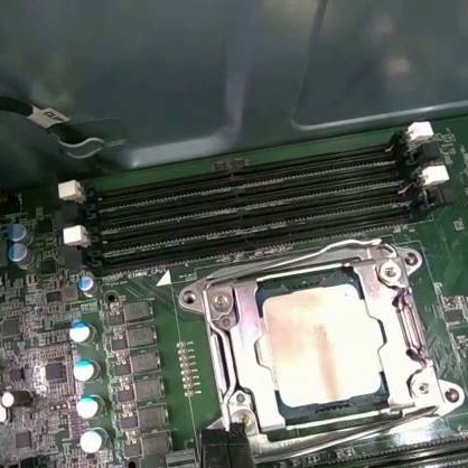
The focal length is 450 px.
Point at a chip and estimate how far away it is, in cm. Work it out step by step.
Pixel: (142, 336)
Edges: (127, 338), (154, 335)
Size in the image = √((154 − 127)² + (338 − 335)²) = 27 px
Real size ≈ 1.1 cm
Distance from the camera = focal length × real size / size in the image = 450 × 1.1 / 27 = 18.3 cm
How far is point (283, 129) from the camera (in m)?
0.193
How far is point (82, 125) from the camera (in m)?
0.172
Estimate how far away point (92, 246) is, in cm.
18.1
